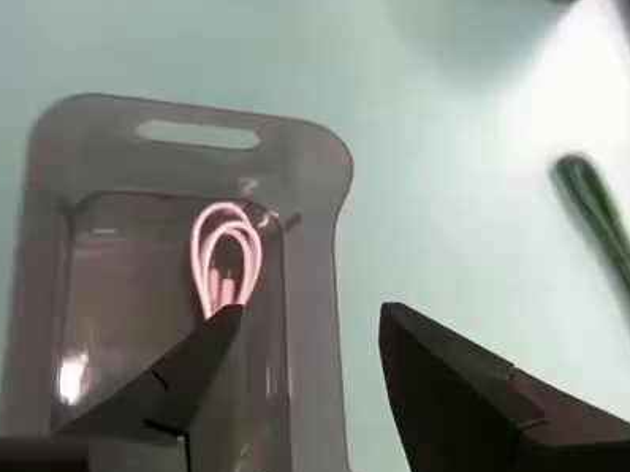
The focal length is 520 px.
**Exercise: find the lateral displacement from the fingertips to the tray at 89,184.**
left by 4.1 inches

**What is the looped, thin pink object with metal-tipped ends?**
It is a cable with plugs on its ends.

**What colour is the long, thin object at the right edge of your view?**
Dark green

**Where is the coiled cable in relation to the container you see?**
The coiled cable is inside the container.

